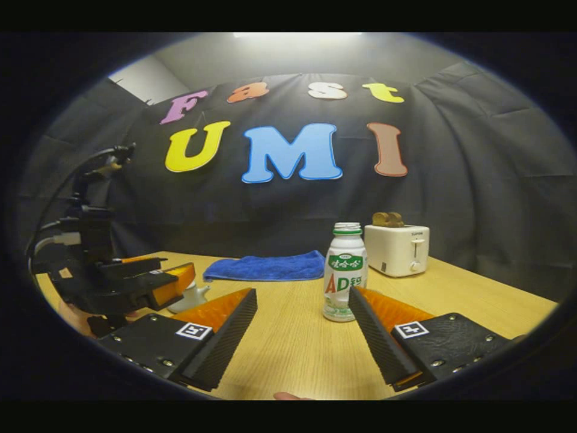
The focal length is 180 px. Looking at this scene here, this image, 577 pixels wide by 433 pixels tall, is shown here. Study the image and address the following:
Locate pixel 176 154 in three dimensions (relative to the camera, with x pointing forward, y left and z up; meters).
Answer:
(0.652, 0.506, 0.335)

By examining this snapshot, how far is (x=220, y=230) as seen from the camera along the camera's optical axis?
2.090ft

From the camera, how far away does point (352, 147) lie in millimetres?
591

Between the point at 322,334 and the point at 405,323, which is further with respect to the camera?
the point at 322,334

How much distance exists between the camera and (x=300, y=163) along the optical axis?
0.604 meters

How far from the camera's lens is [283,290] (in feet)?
1.122

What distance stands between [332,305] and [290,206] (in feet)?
1.429

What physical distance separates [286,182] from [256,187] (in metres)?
0.103

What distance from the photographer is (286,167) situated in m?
0.606

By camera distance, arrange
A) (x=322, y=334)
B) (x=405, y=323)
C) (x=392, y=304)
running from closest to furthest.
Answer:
(x=405, y=323)
(x=392, y=304)
(x=322, y=334)

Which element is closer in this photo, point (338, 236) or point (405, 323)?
point (405, 323)

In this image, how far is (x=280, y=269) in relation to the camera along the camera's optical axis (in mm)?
448

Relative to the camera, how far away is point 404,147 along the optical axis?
574mm

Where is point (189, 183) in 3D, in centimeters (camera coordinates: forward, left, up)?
(64.7, 40.1, 16.3)

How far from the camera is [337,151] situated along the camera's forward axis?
59.6 cm

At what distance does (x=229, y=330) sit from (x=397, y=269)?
0.424 meters

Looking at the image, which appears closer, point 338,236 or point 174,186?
point 338,236

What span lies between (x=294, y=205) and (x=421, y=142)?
67.3cm

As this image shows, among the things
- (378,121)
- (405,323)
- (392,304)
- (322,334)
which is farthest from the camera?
(378,121)

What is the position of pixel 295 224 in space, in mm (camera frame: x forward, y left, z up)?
(617, -23, -31)

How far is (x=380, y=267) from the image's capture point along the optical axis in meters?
0.399

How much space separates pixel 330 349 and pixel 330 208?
50.7 centimetres

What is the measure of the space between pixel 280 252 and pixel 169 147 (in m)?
0.763
